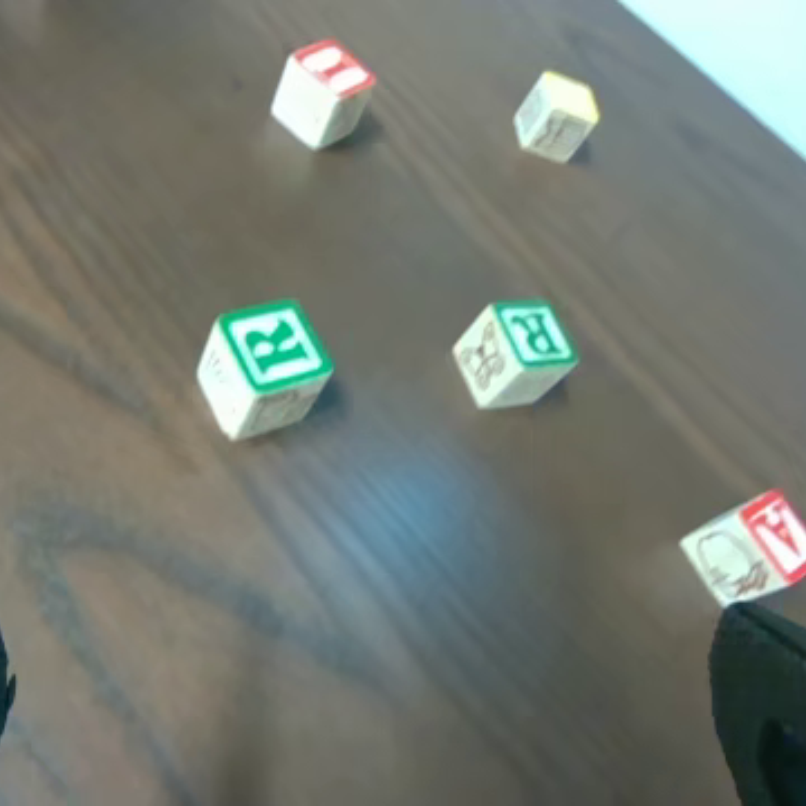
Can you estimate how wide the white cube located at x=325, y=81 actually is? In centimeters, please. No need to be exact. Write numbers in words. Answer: four centimetres
